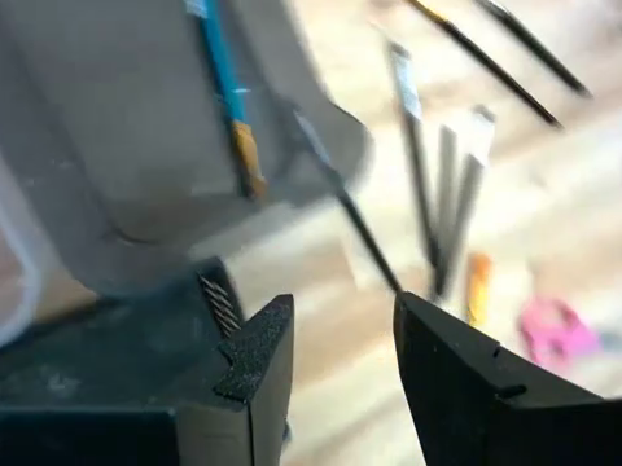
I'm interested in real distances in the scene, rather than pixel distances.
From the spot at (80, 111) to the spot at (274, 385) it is 21 cm.
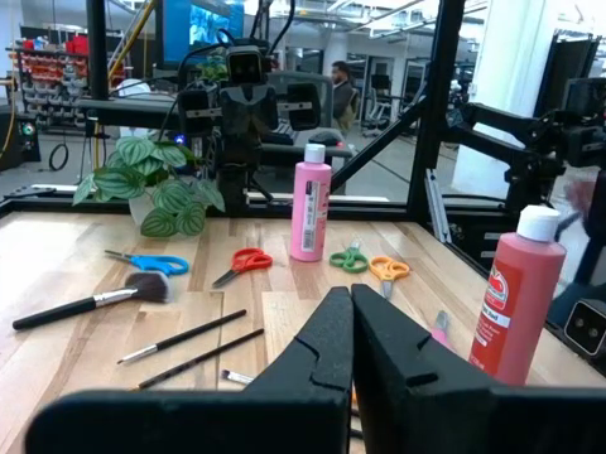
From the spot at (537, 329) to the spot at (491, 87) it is 362 cm.
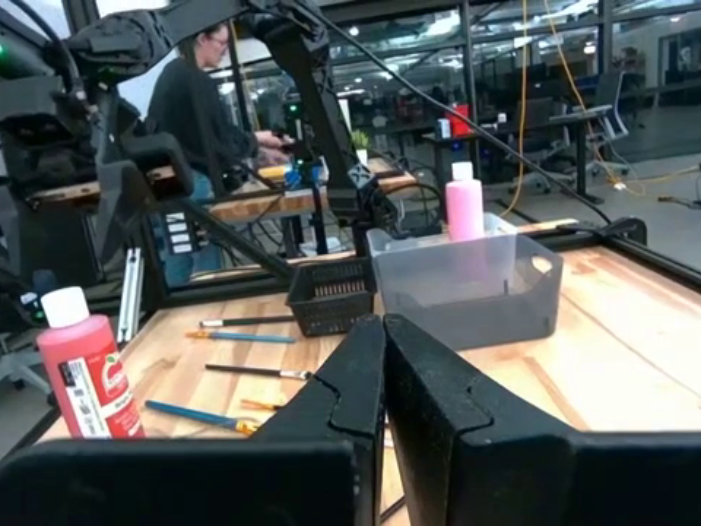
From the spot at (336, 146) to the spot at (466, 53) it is 437 cm.
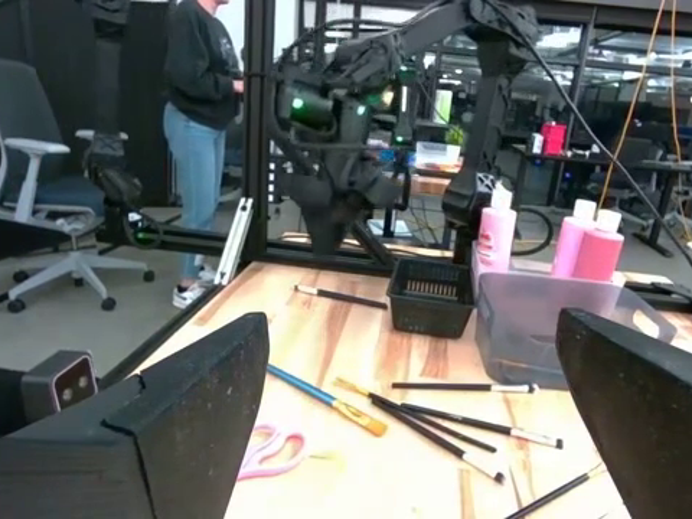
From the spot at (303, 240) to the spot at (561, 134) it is 316 cm.
